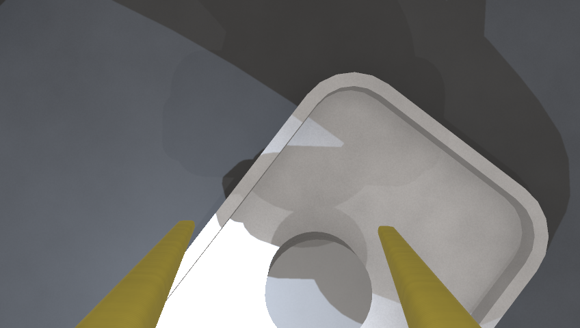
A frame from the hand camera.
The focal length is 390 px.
Operator: How far apart are the cylinder at (x=317, y=284) and the tray at (x=355, y=192) in real space, point to point?
A. 11.2 cm
B. 5.3 cm
Robot: B
Operator: does the camera sit more than 9.8 cm from the point at (x=312, y=57)
A. No
B. Yes
Robot: B
Operator: Which is farther away in this picture, the cylinder at (x=317, y=284) or the point at (x=208, y=19)?
A. the point at (x=208, y=19)
B. the cylinder at (x=317, y=284)
Robot: A
Operator: What is the Euclidean distance between the point at (x=159, y=26) and the point at (x=46, y=266)?
A. 21.4 cm
B. 14.4 cm
Robot: B
Operator: I want to know how far the tray at (x=355, y=192) is from the camera.
A. 218.0 cm
B. 45.3 cm
C. 99.4 cm
D. 20.6 cm
Robot: D
Operator: Depth to the point at (x=46, y=266), please.
A. 20.8 cm
B. 69.7 cm
C. 38.1 cm
D. 127.3 cm
Robot: A
Operator: What's the camera depth reading for the point at (x=159, y=26)?
A. 36.9 cm
B. 21.1 cm
Robot: B
Operator: What's the camera's distance to the point at (x=68, y=184)?
A. 20.9 cm
B. 29.3 cm
C. 57.8 cm
D. 41.2 cm
Robot: A
